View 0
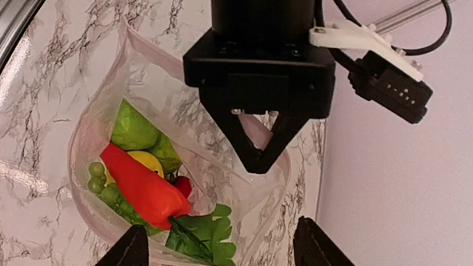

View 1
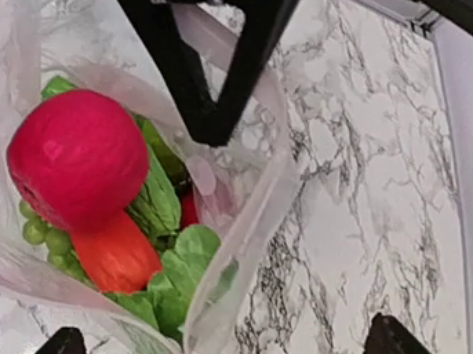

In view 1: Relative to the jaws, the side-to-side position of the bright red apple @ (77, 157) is 6.5 centimetres to the left.
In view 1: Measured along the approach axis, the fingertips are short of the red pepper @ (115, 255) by 12.4 centimetres.
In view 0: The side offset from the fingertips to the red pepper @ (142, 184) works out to 7.0 centimetres to the left.
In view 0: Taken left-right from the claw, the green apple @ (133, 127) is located 10.2 centimetres to the left.
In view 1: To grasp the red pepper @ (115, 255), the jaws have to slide left.
